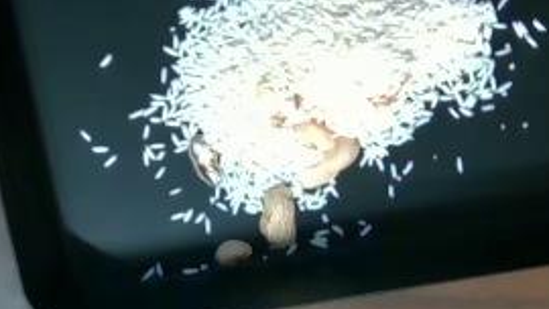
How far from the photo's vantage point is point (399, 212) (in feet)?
0.945

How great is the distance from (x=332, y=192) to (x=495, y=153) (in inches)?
2.68

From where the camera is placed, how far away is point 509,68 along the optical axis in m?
0.286

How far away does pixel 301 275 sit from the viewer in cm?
27.7

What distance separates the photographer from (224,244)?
28.3 centimetres

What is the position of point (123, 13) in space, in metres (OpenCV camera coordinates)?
(-0.063, -0.058, 0.273)

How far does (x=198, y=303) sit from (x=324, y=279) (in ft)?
0.172

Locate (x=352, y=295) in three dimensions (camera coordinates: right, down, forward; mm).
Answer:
(29, 54, 253)

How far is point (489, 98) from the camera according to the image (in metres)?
0.286

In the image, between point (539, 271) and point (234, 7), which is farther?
point (539, 271)

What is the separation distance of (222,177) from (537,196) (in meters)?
0.132

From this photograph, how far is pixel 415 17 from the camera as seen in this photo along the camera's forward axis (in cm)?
27.9

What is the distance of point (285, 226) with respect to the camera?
283 millimetres

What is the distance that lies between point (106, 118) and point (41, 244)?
0.196 ft

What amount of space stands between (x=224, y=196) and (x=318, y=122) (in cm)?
4.9

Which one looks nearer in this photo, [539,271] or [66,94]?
[66,94]

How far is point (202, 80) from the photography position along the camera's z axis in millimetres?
276

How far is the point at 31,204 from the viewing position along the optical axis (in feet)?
0.857

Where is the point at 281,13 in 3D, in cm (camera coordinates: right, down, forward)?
(0.2, -5.6, 27.5)

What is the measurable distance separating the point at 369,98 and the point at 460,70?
1.49 inches
